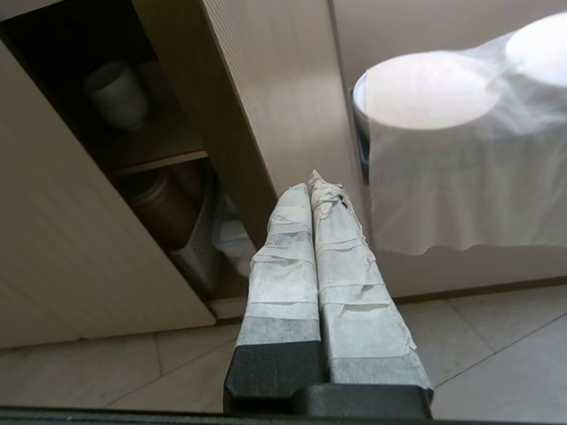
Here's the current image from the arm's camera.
(1) Between the spot at pixel <28, 355> and the spot at pixel <128, 306>, how far is it?
A: 20.4 cm
B: 32.4 cm
C: 12.9 cm
D: 51.4 cm
Solution: D
(2) Tell me whether the spot at pixel <0, 347> is closer to the camera than the spot at pixel <128, 306>.
A: No
B: Yes
Solution: A
(3) Estimate depth: the spot at pixel <28, 355>.
A: 117.8 cm
B: 53.0 cm
C: 175.7 cm
D: 79.0 cm
Solution: A
(4) Can you measure the spot at pixel <0, 347> to the spot at pixel <409, 106>?
A: 87.3 cm
B: 133.5 cm
C: 204.2 cm
Solution: B
